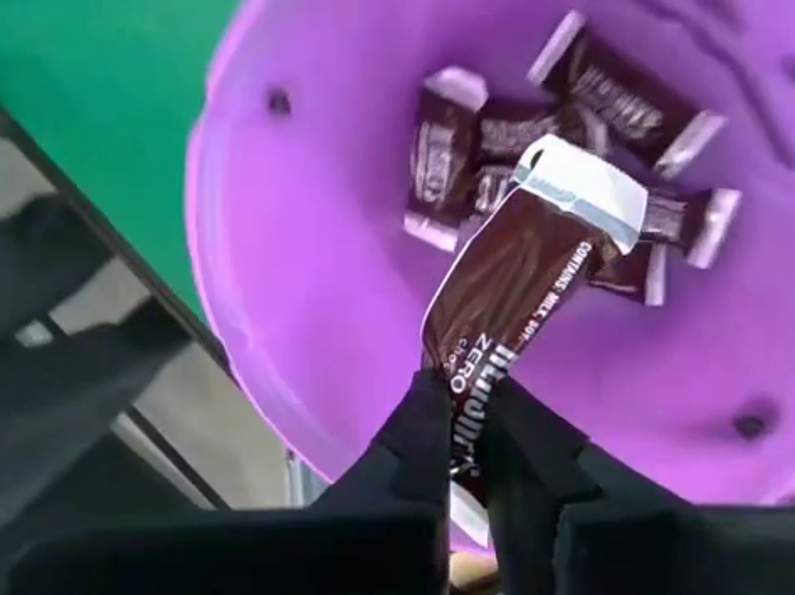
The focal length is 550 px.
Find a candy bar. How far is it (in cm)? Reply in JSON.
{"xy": [452, 91], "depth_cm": 18.7}
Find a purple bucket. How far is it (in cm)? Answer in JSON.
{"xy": [281, 249], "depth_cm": 17.7}
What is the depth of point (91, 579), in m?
0.04
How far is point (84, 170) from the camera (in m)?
0.35
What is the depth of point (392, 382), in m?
0.19
